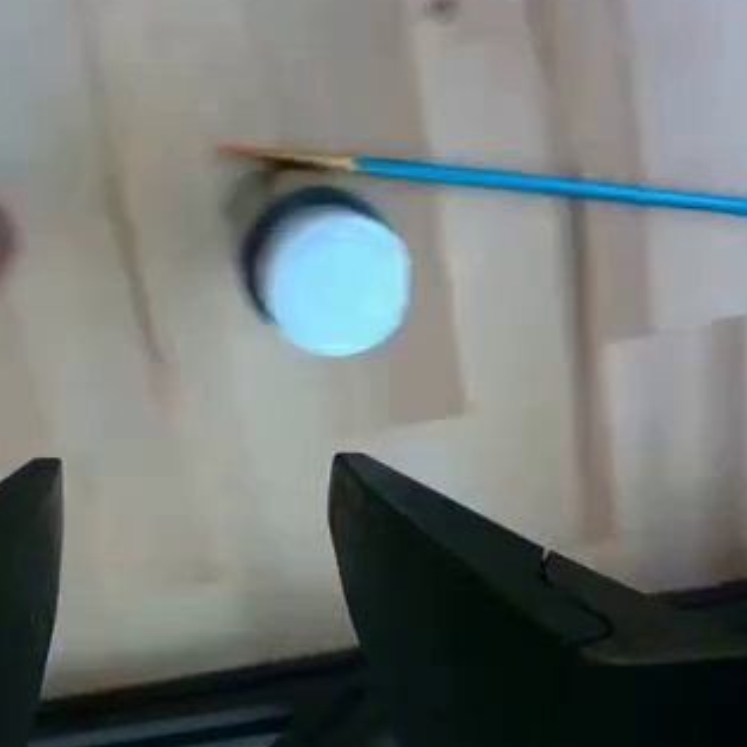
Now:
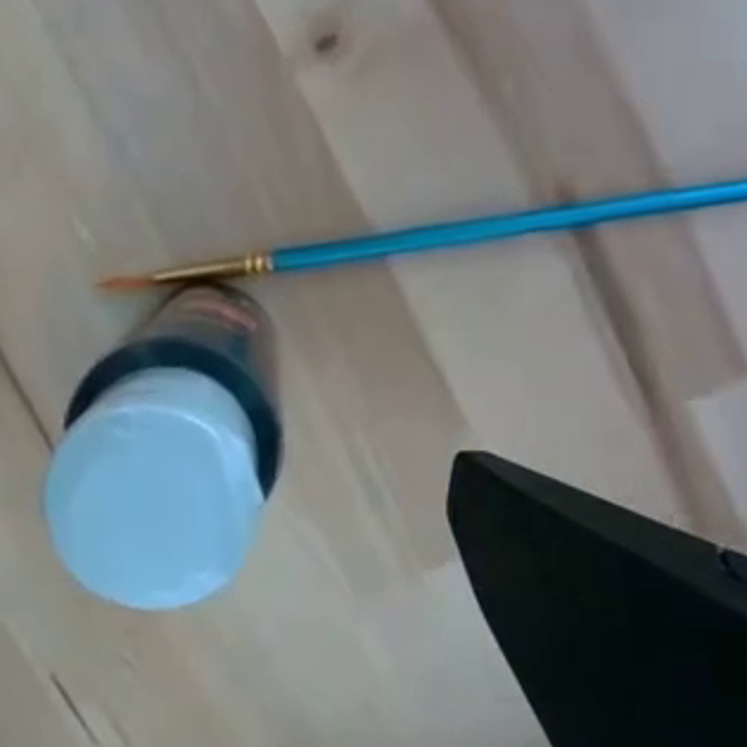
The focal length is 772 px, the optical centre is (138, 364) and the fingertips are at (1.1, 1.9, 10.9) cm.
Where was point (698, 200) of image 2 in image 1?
[656, 200]
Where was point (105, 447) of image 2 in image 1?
[321, 244]
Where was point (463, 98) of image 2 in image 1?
[526, 77]
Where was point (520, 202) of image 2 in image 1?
[541, 167]
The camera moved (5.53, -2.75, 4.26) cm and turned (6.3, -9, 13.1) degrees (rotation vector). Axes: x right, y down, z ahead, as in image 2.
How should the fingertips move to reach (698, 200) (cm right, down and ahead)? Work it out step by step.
Same point in image 1: (656, 200)
Lens distortion: small
Without the rotation = (656, 200) rotated by (-6.3, 9, -13.1) degrees = (786, 134)
Shift in x = 786 - 698 = 88 px
Pixels from centre = 786 - 138 = 648 px
Depth = (focal length * move right - pixels from centre * move ahead) / shift = (772 * 5.53 - 648 * 4.26) / 88 = (4269.16 - 2760.48) / 88 = 1508.68 / 88 = 17.1 cm
Right of the camera ≈ 12.6 cm
Down from the camera ≈ -3.7 cm
From the fingertips = (right, down, depth) - fingertips = (12.6, -3.7, 17.1) - (1.1, 1.9, 10.9) = (11.5, -5.6, 6.2) cm
Between the fingers? no
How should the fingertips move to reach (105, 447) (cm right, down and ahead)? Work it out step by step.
Same point in image 1: (321, 244)
Lens distortion: small
Without the rotation = (321, 244) rotated by (-6.3, 9, -13.1) degrees = (426, 272)
Shift in x = 426 - 105 = 321 px
Pixels from centre = 426 - 138 = 288 px
Depth = (focal length * move right - pixels from centre * move ahead) / shift = (772 * 5.53 - 288 * 4.26) / 321 = (4269.16 - 1226.88) / 321 = 3042.28 / 321 = 9.5 cm
Right of the camera = (x - centre x) * depth / focal length = (105 - 138) * 9.5 / 772 = -0.4 cm
Down from the camera = (y - centre y) * depth / focal length = (447 - 364) * 9.5 / 772 = 1.0 cm
From the fingertips = (right, down, depth) - fingertips = (-0.4, 1.0, 9.5) - (1.1, 1.9, 10.9) = (-1.5, -0.9, -1.4) cm
Between the fingers? maybe
